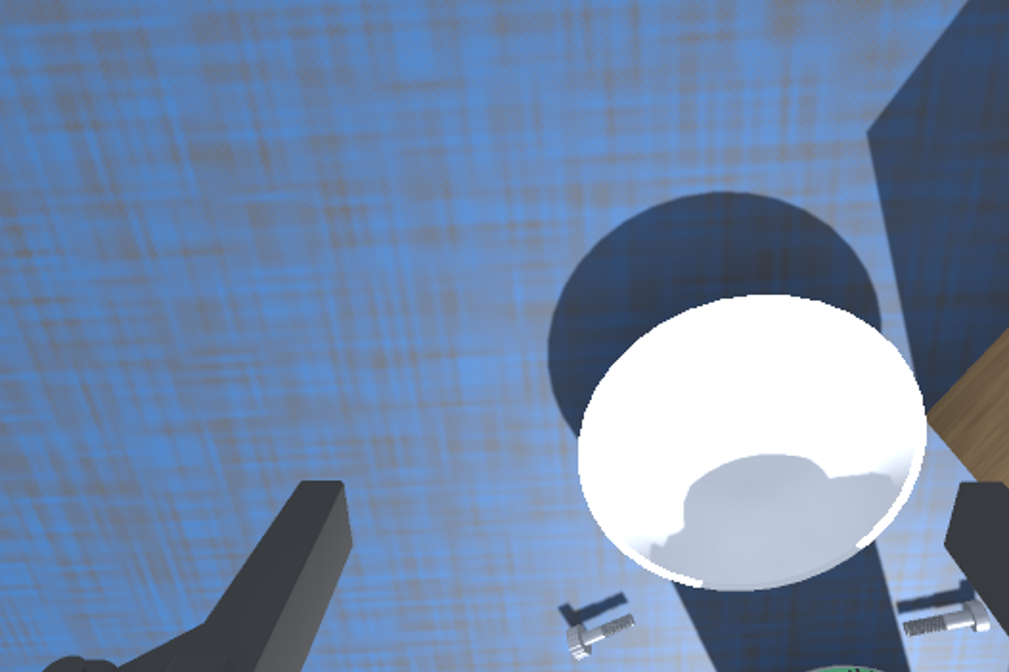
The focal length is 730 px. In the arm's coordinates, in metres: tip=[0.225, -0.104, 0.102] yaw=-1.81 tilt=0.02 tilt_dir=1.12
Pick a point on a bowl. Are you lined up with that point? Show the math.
Bowl: pixel (751, 443)
Going straight down, the gripper lands at: (621, 290)
Gap right in the image ≈ 0.047 m
Gap up in the image ≈ -0.054 m
Image right, in the arm's axes = (cos(yaw), sin(yaw)) = (cos(-1.81), sin(-1.81)) = (-0.237, -0.972)
Image up, in the arm's axes = (-sin(yaw), cos(yaw)) = (0.972, -0.237)
Move = gap right × image right + gap up × image up = 0.047 × (-0.237, -0.972) + (-0.054) × (0.972, -0.237) = (-0.064, -0.033) m
New position = tip + move = (0.225, -0.104) + (-0.064, -0.033) = (0.161, -0.137) m
Distance to move = √((-0.064)² + (-0.033)²) = 0.072 m
Lined up (within 0.02 m)? 0.072 ≥ 0.02, so no
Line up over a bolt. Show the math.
Bolt: pixel (596, 634)
Going straight down, the gripper lands at: (621, 290)
Gap right in the image ≈ -0.006 m
Gap up in the image ≈ -0.140 m
Image right, in the arm's axes = (cos(yaw), sin(yaw)) = (cos(-1.81), sin(-1.81)) = (-0.237, -0.972)
Image up, in the arm's axes = (-sin(yaw), cos(yaw)) = (0.972, -0.237)
Move = gap right × image right + gap up × image up = -0.006 × (-0.237, -0.972) + (-0.140) × (0.972, -0.237) = (-0.135, 0.039) m
New position = tip + move = (0.225, -0.104) + (-0.135, 0.039) = (0.090, -0.065) m
Distance to move = √((-0.135)² + 0.039²) = 0.141 m
Already lined up (within 0.02 m)? 0.141 ≥ 0.02, so no
